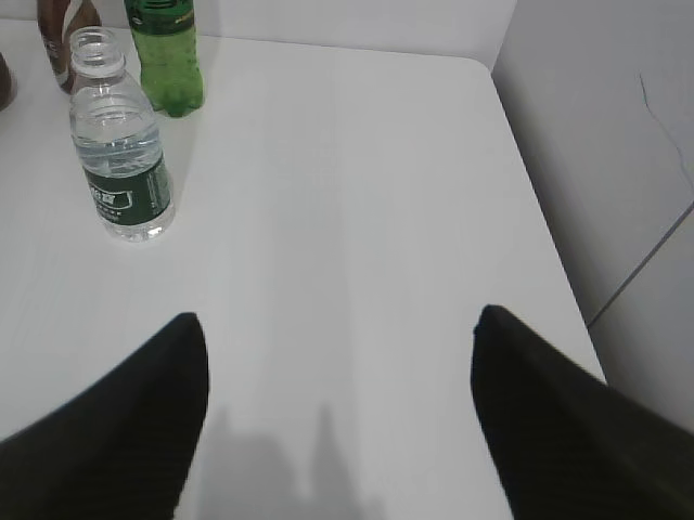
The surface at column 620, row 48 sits 44.8 centimeters from the camera.
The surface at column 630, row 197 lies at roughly 43.4 centimeters from the camera.
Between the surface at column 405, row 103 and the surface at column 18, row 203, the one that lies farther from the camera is the surface at column 405, row 103.
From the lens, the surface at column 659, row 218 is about 40.0 centimeters away.
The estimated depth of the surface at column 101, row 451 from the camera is 7.0 centimeters.
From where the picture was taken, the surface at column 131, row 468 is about 8.0 centimeters away.
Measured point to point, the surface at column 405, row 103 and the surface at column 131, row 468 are 54.8 centimeters apart.
